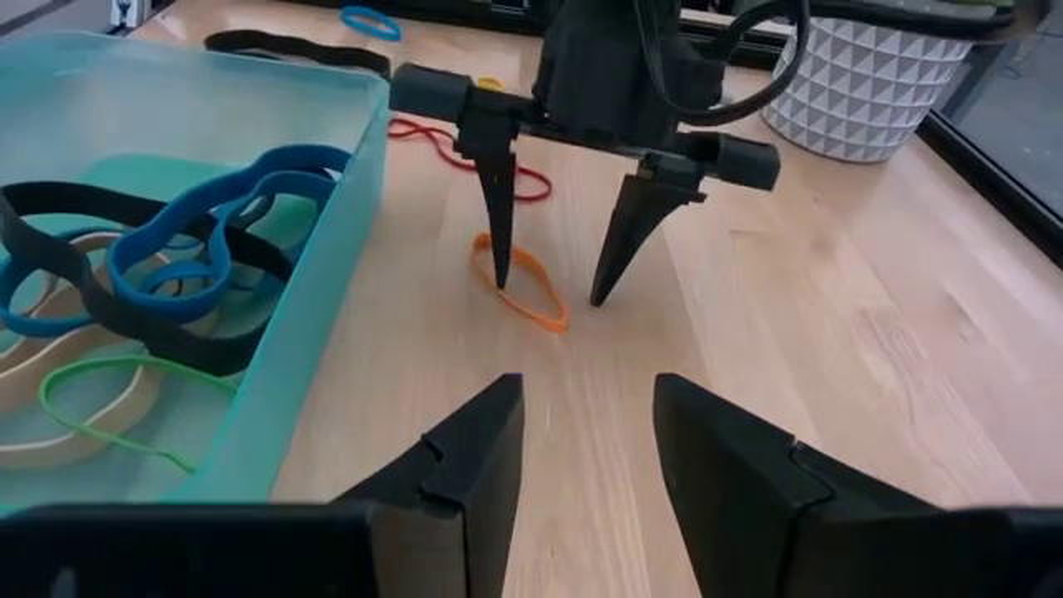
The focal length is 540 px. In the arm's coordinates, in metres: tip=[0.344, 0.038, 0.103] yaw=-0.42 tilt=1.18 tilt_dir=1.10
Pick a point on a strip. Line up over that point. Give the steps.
Strip: at (220, 356)
Going straight down, the gripper lands at: (526, 592)
Error right in the picture ≈ -0.123 m
Error up in the picture ≈ 0.069 m
Picture right, in the arm's axes = (cos(yaw), sin(yaw)) = (cos(-0.42), sin(-0.42)) = (0.913, -0.408)
Picture up, in the arm's axes = (-sin(yaw), cos(yaw)) = (0.408, 0.913)
Move = error right × picture right + error up × picture up = -0.123 × (0.913, -0.408) + 0.069 × (0.408, 0.913) = (-0.084, 0.113) m
Target = tip + move = (0.344, 0.038) + (-0.084, 0.113) = (0.260, 0.151) m
Distance to move = √((-0.084)² + 0.113²) = 0.141 m
Lined up to begin with (within 0.02 m)? 0.141 ≥ 0.02, so no
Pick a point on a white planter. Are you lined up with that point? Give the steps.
White planter: at (854, 105)
Going straight down, the gripper lands at: (526, 592)
Error right in the picture ≈ 0.251 m
Error up in the picture ≈ 0.351 m
Picture right, in the arm's axes = (cos(yaw), sin(yaw)) = (cos(-0.42), sin(-0.42)) = (0.913, -0.408)
Picture up, in the arm's axes = (-sin(yaw), cos(yaw)) = (0.408, 0.913)
Move = error right × picture right + error up × picture up = 0.251 × (0.913, -0.408) + 0.351 × (0.408, 0.913) = (0.372, 0.218) m
Target = tip + move = (0.344, 0.038) + (0.372, 0.218) = (0.716, 0.256) m
Distance to move = √(0.372² + 0.218²) = 0.431 m
Lined up (within 0.02 m)? 0.431 ≥ 0.02, so no
